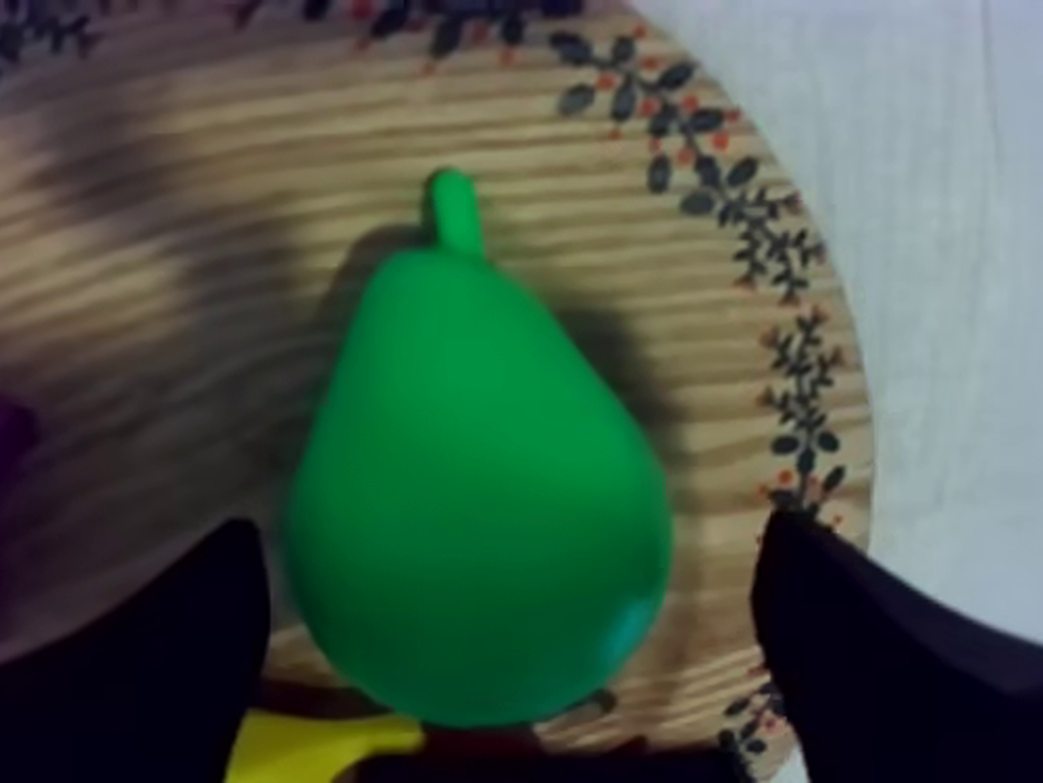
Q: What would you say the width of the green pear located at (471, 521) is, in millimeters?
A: 67 millimeters
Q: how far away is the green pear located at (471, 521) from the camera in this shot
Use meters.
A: 0.126 meters
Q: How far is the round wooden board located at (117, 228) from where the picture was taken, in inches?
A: 5.7 inches
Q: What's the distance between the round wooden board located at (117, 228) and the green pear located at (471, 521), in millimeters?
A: 90 millimeters
